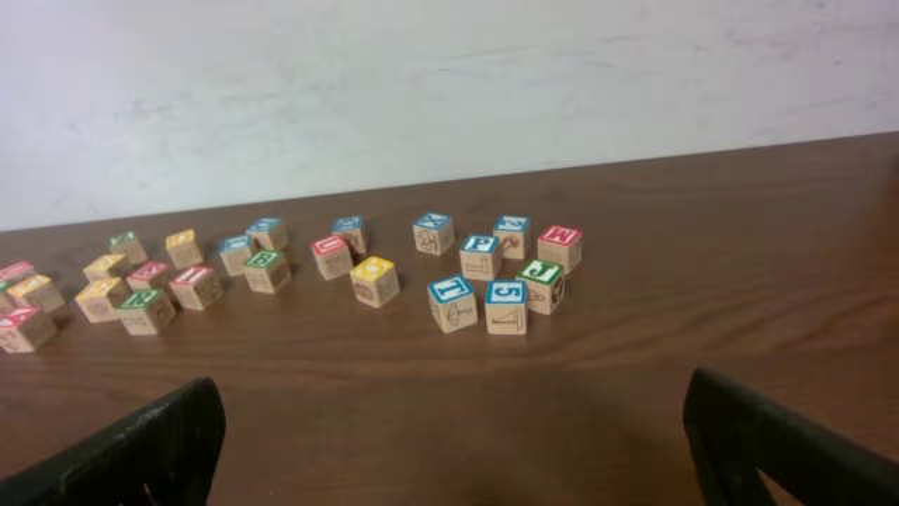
From the camera's angle, does the green block at (541,271) head right if it's pushed at the yellow block at (375,266)?
no
Which gripper side, right or left, should face the green block at (541,271) for a sideways push, as the camera sees it?
right
